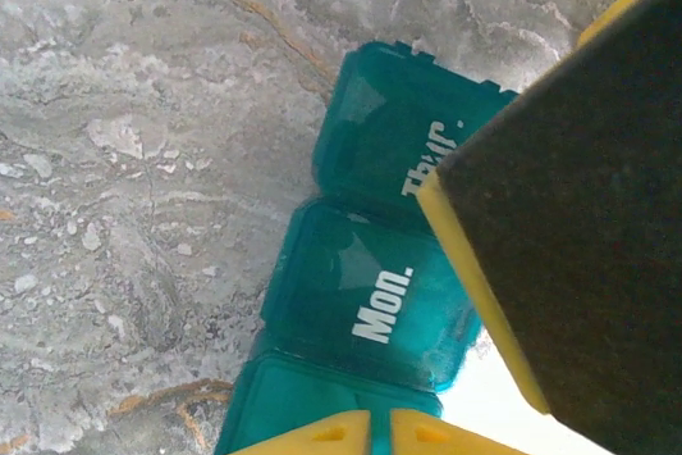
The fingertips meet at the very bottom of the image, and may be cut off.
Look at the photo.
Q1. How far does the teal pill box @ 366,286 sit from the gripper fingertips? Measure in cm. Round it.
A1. Approximately 3 cm.

